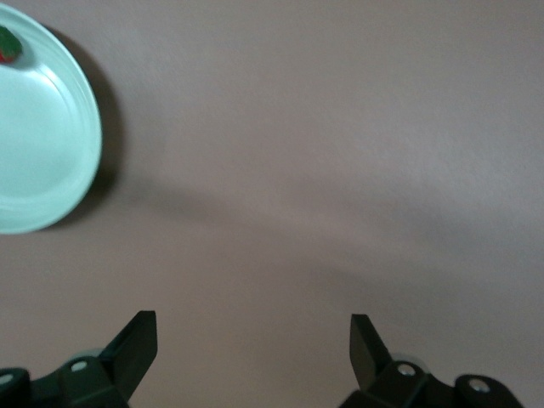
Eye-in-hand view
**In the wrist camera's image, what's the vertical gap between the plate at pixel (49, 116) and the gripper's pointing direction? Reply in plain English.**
Looks like 134 mm up.

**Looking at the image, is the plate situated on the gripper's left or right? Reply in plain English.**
Looks like left.

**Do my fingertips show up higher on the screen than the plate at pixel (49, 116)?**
Nope.

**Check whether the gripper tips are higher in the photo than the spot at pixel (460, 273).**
Nope.

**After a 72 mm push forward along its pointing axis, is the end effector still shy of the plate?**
Yep

